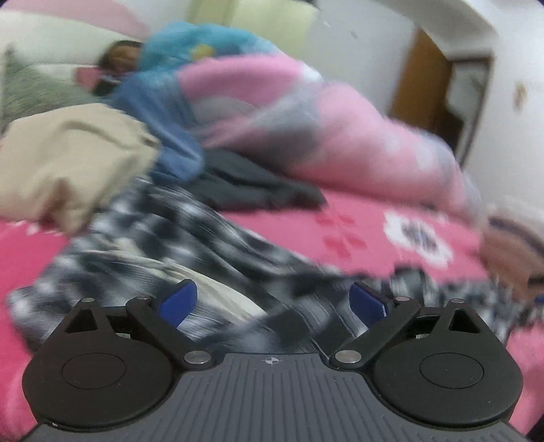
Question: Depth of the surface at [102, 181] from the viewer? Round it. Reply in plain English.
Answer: Maybe 25 cm.

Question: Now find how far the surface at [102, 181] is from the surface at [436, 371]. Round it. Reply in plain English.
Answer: That's roughly 33 cm.

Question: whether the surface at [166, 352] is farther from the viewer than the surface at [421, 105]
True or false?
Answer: False.

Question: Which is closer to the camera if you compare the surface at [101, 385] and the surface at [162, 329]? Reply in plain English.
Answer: The surface at [101, 385].

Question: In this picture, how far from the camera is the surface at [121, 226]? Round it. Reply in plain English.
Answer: It's roughly 23 cm from the lens.

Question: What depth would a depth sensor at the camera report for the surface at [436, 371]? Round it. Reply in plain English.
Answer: That's 5 cm.

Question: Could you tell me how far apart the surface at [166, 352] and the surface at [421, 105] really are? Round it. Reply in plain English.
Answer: It comes to 287 cm.

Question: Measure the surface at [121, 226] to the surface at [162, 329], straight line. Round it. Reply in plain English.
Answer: Around 21 cm, point to point.

